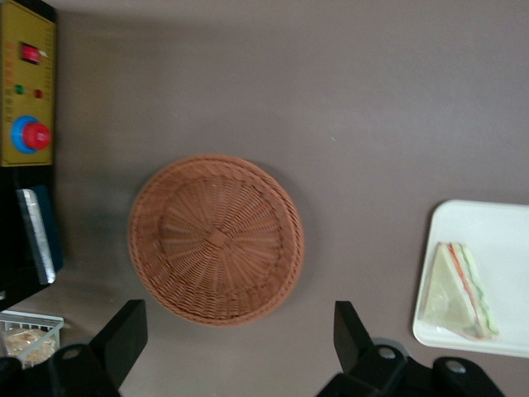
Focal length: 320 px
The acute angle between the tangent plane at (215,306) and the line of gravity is 42°.
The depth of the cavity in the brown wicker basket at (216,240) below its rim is 45 mm.
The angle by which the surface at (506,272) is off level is 1°.
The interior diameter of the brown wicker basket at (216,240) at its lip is 274 mm.
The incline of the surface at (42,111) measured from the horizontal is 87°.
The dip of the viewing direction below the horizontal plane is 78°.
